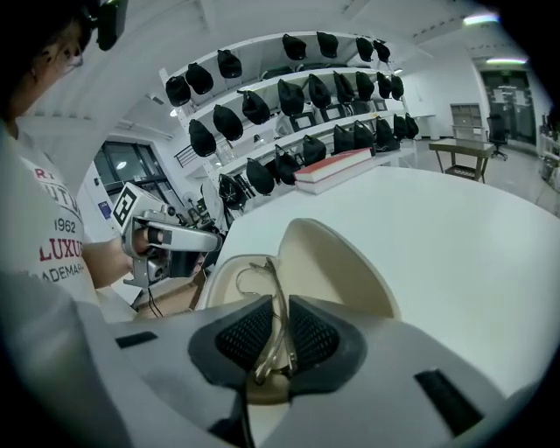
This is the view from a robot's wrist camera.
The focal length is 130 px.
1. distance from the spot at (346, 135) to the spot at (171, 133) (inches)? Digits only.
287.6
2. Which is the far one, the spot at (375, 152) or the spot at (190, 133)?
spot at (375, 152)
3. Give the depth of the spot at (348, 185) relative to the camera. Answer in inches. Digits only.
13.9
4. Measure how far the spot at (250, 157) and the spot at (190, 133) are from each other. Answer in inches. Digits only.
15.9
